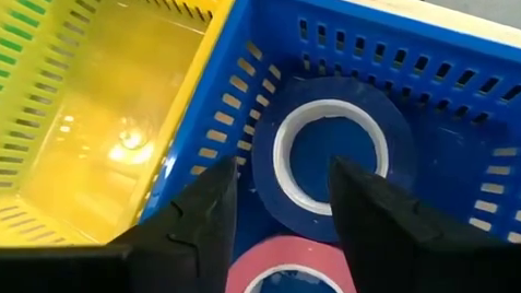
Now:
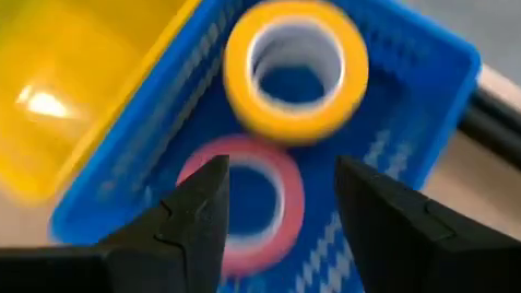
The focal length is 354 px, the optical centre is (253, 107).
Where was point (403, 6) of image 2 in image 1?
[474, 30]
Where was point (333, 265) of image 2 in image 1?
out of view
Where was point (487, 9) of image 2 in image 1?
out of view
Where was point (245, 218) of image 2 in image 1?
out of view
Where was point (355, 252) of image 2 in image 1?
on the gripper
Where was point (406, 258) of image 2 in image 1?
on the gripper
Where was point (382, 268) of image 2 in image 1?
on the gripper
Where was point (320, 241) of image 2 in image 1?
out of view
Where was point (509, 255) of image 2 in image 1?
on the gripper
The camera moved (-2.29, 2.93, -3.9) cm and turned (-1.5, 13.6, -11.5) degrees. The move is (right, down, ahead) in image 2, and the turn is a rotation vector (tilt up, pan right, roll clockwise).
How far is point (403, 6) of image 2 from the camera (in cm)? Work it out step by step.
Same point in image 1: (474, 30)
Lens distortion: small
With the camera's turn undone = (474, 30) rotated by (1.5, -13.6, 11.5) degrees = (382, 62)
Parallax in y = 62 - 6 = 56 px
Pixels from centre = 62 - 107 = -45 px
Depth = (focal length * move down - pixels from centre * move ahead) / parallax = (354 * 2.93 - (-45) * (-3.9)) / 56 = (1037.22 - 175.5) / 56 = 861.72 / 56 = 15.4 cm
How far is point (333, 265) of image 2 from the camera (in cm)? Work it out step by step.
Same point in image 1: out of view, so can't triangulate
Estimated depth: about 15.0 cm
